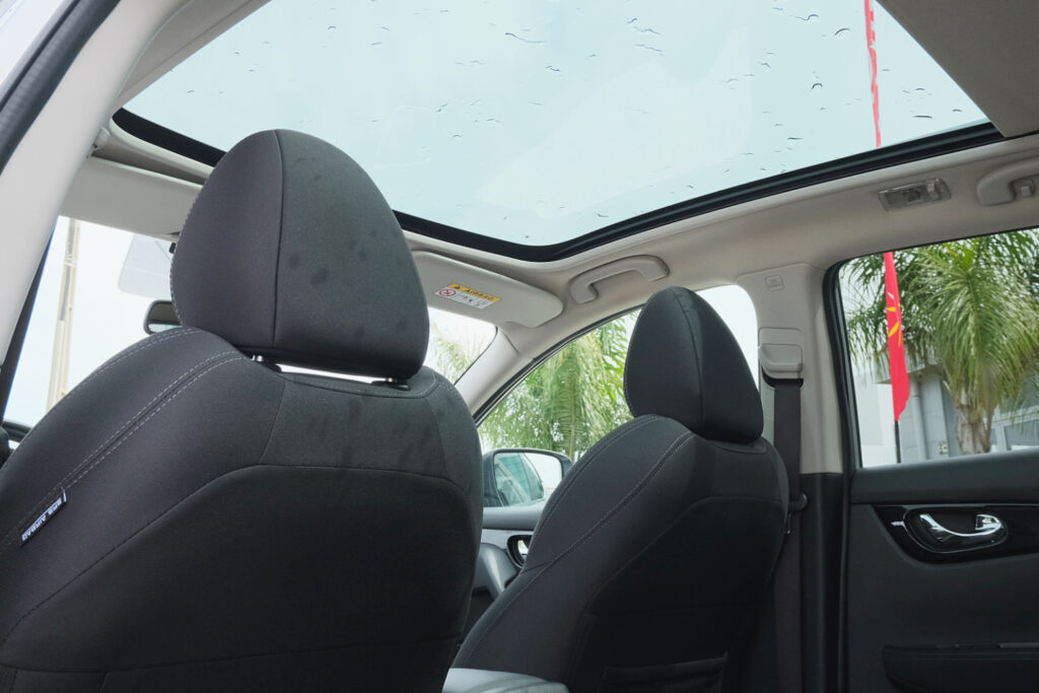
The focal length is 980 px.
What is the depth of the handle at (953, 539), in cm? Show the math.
Opposite edges: (914, 532), (1007, 534)
Actual span ≈ 14.3 cm
Apparent span = sqrt((1007 - 914)^2 + (534 - 532)^2) = 93 px
Distance = focal length * actual span / apparent span = 980 * 14.3 / 93 = 150.7 cm
